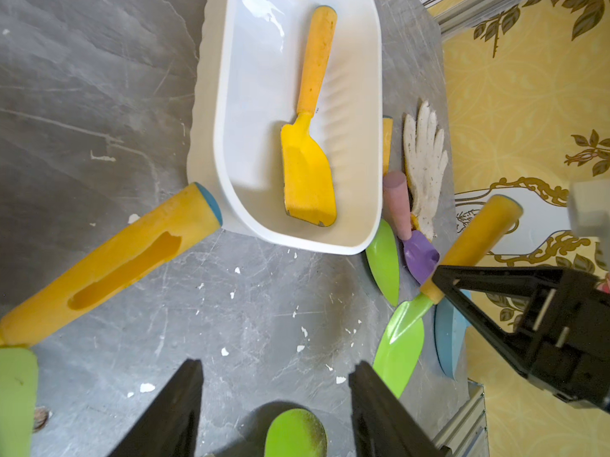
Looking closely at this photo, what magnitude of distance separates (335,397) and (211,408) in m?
0.144

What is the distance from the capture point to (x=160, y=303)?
0.172 m

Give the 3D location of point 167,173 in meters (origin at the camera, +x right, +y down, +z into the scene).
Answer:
(-0.094, -0.035, 0.178)

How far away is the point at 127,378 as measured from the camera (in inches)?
6.12

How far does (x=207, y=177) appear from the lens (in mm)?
150

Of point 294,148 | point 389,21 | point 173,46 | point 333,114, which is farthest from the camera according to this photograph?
point 389,21

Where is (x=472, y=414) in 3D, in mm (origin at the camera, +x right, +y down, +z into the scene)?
(303, 321, 575)

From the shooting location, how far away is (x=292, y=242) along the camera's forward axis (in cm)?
16.9

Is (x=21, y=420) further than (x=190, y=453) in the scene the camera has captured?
Yes

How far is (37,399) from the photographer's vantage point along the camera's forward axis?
12.6cm

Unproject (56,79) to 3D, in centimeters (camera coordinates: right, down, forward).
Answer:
(-13.8, -7.7, 13.5)

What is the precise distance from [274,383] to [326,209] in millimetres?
147

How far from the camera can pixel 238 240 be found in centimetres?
21.8

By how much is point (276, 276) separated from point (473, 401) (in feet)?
1.815

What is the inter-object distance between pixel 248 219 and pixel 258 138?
113 mm

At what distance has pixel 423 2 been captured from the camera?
0.619 m

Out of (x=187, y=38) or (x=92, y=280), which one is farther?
(x=187, y=38)

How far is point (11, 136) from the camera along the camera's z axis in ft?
0.396

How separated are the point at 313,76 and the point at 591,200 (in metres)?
0.225

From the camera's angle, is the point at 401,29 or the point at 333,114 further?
the point at 401,29

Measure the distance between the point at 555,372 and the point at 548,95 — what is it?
0.591 metres

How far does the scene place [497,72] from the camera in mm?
623

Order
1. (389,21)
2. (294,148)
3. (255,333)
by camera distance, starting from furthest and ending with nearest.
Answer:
(389,21) → (294,148) → (255,333)
